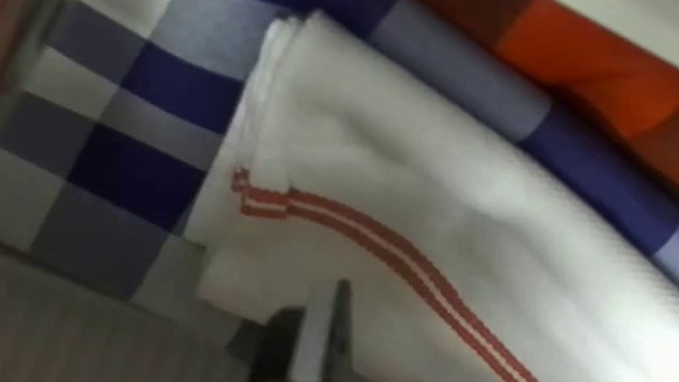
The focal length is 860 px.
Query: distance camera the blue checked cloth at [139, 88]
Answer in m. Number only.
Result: 0.268
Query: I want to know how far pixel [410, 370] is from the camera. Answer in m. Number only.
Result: 0.301
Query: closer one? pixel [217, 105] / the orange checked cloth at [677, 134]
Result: orange checked cloth at [677, 134]
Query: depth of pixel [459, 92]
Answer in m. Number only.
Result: 0.202
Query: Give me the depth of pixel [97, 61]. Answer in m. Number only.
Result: 0.261
